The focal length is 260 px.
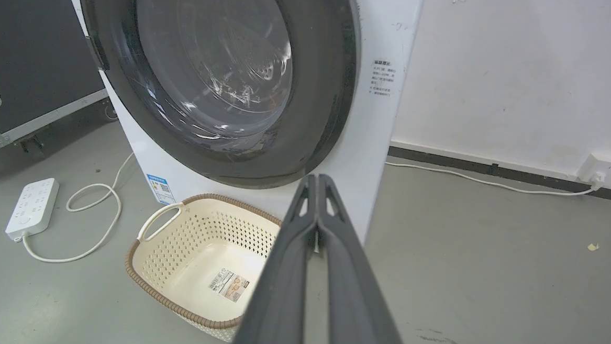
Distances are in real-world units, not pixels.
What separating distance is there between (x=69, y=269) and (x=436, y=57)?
1.185 m

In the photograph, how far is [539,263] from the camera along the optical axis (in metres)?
0.649

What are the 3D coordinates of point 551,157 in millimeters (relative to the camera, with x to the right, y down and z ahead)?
(830, -47, 818)

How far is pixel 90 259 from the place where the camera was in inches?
25.94

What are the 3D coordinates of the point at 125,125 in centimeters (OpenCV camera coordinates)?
(-43.3, -11.2, 61.0)

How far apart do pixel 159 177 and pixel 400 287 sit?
681 millimetres

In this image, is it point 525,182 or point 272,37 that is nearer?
point 272,37

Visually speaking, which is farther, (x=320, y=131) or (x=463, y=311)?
(x=463, y=311)

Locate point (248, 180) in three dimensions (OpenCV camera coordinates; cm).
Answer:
(-11.3, 1.6, 50.5)

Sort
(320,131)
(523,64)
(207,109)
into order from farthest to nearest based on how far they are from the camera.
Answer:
1. (523,64)
2. (207,109)
3. (320,131)

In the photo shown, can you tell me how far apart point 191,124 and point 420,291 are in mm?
637

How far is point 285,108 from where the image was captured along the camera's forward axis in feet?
1.338

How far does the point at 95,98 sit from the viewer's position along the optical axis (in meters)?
1.118

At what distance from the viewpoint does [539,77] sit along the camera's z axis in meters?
0.707

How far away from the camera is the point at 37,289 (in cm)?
59.1

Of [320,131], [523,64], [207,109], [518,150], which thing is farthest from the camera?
[518,150]

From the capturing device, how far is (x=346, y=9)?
280 mm

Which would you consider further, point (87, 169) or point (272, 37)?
point (87, 169)

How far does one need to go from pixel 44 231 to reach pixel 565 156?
1.661 meters

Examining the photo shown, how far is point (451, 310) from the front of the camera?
1.856ft

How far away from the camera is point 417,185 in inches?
35.32

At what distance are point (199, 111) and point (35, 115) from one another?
88.3 cm

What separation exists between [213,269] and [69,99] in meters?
0.991
